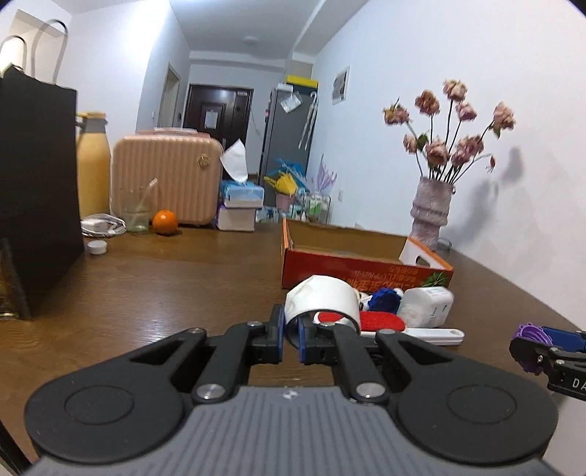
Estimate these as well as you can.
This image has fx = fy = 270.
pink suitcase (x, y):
(167, 178)
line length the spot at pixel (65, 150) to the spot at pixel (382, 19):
217.4 cm
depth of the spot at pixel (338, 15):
203.8 cm
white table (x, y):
Not visible
